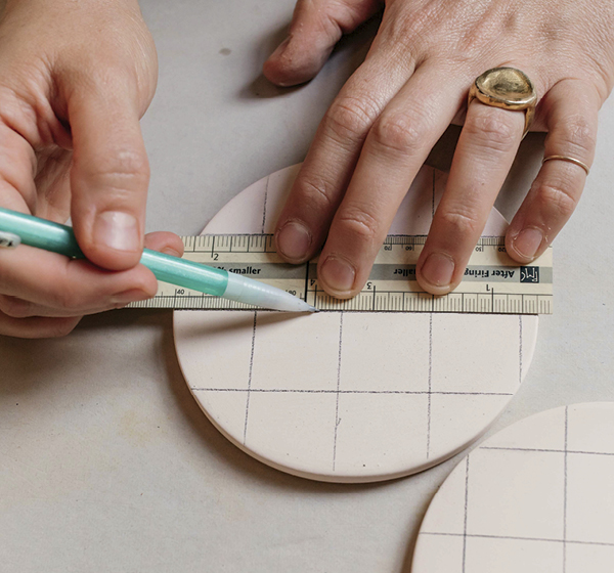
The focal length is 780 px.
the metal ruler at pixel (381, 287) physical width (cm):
3
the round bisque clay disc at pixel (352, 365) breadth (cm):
14
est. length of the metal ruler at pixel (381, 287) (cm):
18
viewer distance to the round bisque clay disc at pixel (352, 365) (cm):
32
